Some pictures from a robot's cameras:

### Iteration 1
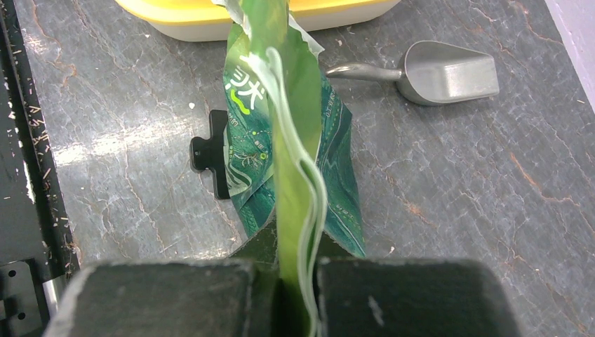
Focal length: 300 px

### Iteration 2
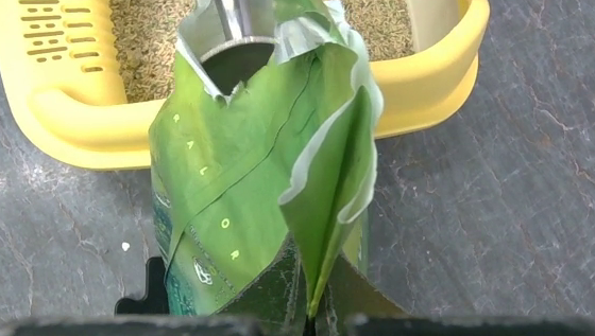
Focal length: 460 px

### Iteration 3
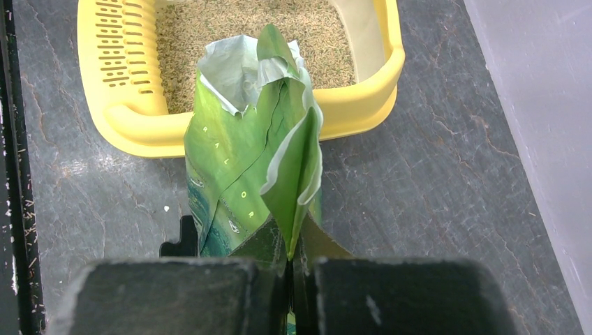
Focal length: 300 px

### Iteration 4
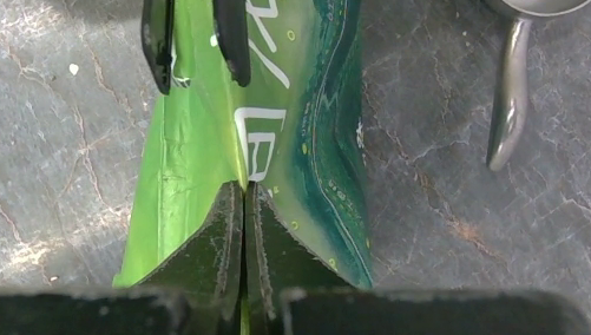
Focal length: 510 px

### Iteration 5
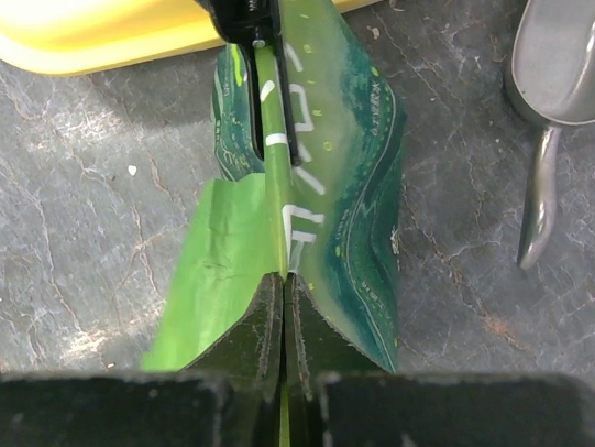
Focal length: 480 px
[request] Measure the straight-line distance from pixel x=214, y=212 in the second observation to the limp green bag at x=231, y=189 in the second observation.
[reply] 1.4 cm
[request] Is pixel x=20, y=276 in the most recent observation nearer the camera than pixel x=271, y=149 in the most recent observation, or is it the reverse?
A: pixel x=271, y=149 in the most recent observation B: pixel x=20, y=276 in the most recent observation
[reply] A
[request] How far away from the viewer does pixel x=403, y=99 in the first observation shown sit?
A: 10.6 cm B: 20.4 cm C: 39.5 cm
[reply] C
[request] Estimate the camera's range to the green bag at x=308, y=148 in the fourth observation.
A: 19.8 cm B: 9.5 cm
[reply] A
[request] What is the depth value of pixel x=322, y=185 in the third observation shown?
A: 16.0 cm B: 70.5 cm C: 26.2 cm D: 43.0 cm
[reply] D
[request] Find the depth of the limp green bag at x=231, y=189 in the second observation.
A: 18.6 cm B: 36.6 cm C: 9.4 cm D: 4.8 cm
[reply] A
